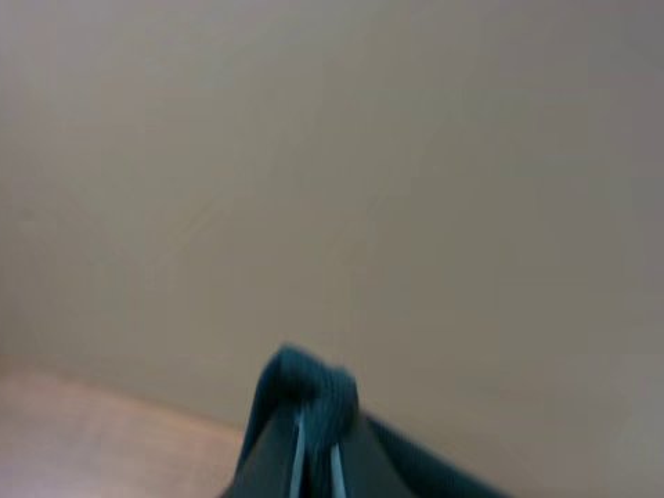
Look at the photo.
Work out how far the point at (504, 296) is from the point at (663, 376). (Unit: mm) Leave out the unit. 207
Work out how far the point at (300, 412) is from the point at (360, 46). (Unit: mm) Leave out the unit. 379
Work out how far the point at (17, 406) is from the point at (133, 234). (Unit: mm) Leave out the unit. 304
